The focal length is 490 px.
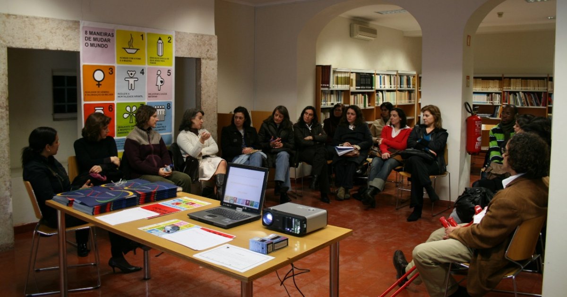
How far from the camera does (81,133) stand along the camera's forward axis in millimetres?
5445

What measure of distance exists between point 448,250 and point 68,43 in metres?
4.13

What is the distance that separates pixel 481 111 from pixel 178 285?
10.7 metres

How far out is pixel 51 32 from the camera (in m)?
4.86

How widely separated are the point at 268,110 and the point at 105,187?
180 inches

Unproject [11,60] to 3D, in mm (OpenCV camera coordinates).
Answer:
(-2897, -936, 5215)

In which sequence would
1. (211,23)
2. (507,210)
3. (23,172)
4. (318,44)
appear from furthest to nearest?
(318,44) > (211,23) > (23,172) > (507,210)

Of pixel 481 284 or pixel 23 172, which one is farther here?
pixel 23 172

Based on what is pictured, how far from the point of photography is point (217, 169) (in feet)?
19.8

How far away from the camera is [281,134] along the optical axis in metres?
6.97

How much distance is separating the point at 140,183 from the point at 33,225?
2.30 m

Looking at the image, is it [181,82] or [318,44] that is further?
[318,44]

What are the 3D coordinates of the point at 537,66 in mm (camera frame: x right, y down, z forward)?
(6154, -1977, 11836)

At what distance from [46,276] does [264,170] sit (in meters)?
2.38

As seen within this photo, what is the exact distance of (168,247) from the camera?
2.57 m

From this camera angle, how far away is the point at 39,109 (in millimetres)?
5457

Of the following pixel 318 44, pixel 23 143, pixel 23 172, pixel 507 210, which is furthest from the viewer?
pixel 318 44

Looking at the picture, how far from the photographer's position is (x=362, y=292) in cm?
386

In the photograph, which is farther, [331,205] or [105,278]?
[331,205]

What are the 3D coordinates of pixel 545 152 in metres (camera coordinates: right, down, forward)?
(1.61, 0.02, 3.00)

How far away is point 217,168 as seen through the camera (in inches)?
238

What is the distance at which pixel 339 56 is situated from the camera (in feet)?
32.7

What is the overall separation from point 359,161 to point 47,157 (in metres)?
4.18
